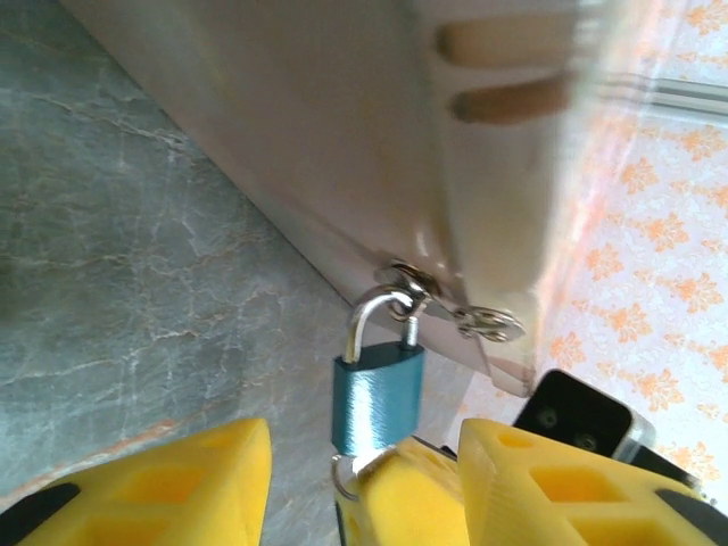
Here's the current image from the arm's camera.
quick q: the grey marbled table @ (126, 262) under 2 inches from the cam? No
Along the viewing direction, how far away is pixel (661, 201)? Pixel (661, 201) sits about 25.5 inches away.
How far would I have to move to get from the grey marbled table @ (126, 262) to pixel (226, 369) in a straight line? My estimate is 2.3 inches.
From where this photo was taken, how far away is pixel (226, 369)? Pixel (226, 369) sits about 5.9 inches away.
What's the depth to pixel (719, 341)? Somewhere near 23.0 inches.
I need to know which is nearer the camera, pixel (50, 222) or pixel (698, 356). Pixel (50, 222) is the nearer one.
